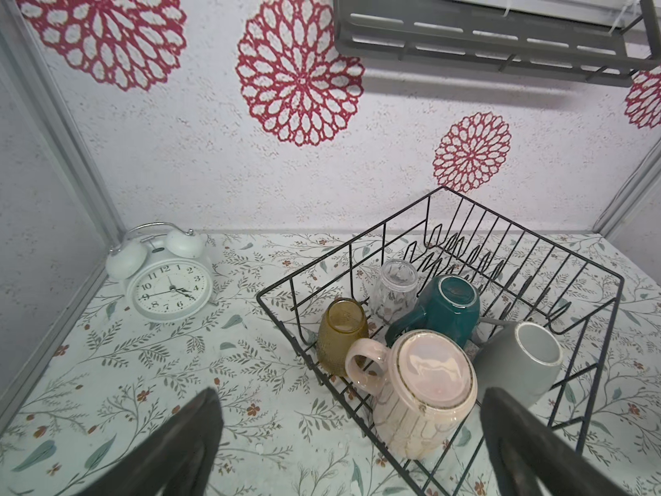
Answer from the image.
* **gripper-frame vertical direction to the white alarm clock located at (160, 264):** down
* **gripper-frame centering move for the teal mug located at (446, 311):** right by 0.101 meters, down by 0.121 meters
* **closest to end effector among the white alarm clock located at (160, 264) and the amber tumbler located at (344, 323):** the amber tumbler
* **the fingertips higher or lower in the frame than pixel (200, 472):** higher
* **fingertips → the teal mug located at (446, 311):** 0.250 meters
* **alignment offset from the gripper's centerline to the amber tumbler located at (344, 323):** left by 0.019 meters, down by 0.140 meters
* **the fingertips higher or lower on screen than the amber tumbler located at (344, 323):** lower
